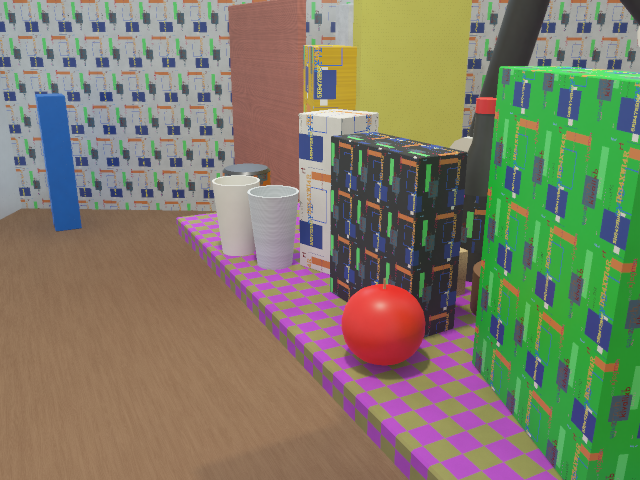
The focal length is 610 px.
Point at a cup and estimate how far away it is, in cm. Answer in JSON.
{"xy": [235, 213], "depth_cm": 85.4}
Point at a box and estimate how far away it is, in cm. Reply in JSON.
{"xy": [397, 220], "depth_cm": 61.4}
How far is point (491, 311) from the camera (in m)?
0.541
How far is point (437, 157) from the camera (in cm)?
58.2
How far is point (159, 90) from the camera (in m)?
3.867
